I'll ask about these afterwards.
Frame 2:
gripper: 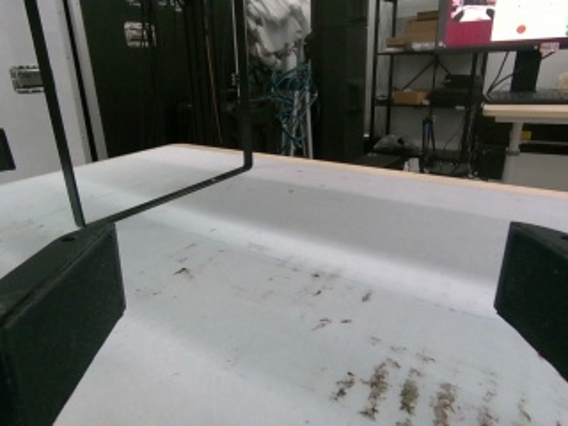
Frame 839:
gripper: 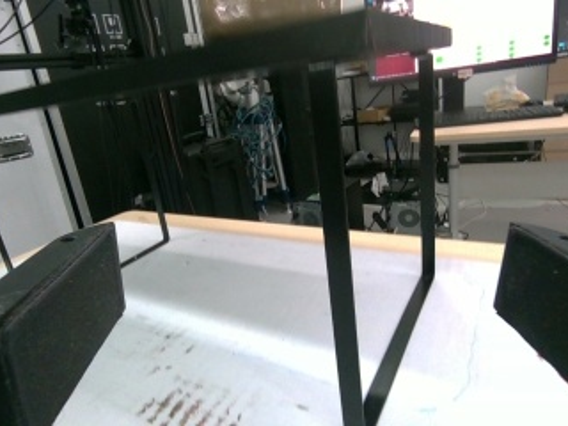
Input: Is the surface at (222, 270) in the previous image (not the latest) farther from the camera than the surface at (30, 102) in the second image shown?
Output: no
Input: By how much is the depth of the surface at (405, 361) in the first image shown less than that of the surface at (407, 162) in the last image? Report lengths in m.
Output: 2.794
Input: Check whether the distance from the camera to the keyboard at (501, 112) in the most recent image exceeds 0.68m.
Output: yes
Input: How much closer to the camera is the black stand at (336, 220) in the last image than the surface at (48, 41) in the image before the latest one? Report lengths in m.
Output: 1.365
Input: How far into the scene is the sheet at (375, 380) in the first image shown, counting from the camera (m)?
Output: 0.144
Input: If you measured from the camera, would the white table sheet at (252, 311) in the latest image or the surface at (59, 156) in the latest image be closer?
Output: white table sheet at (252, 311) in the latest image
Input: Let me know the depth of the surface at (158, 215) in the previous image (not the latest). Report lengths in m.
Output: 0.308
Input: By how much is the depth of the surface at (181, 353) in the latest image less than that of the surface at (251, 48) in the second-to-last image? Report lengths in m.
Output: 2.145
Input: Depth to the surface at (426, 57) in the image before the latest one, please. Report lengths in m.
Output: 2.970
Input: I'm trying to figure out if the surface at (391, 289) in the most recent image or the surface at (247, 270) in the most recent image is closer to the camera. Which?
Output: surface at (391, 289) in the most recent image
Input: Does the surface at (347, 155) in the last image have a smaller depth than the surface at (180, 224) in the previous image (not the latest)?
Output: no
